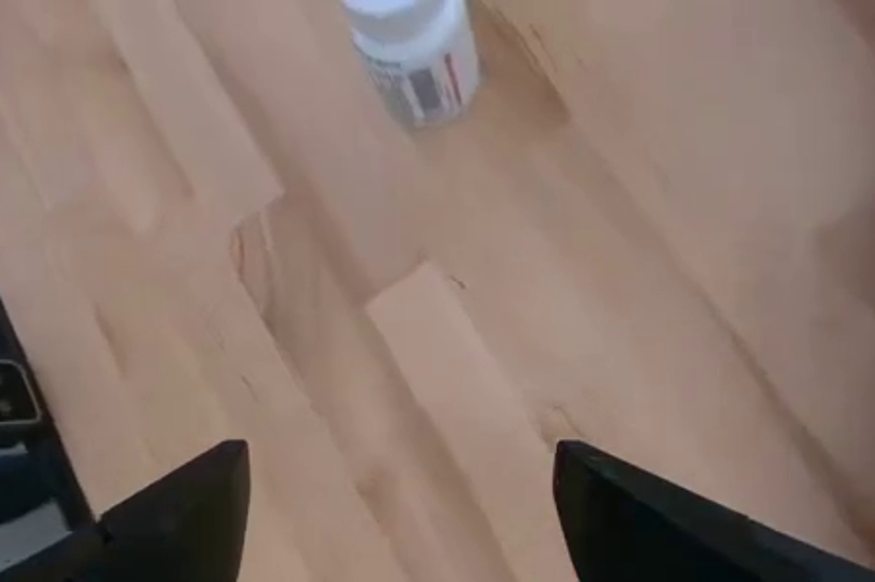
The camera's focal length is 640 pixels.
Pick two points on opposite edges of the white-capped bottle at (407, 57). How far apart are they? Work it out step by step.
Real size: about 4.7 cm
Edge pixels: (368, 67), (473, 41)
Size in the image = sqrt((473 - 368)^2 + (67 - 41)^2) = 108 px
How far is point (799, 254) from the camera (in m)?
0.268
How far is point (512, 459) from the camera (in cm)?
29.8
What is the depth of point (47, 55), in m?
0.414
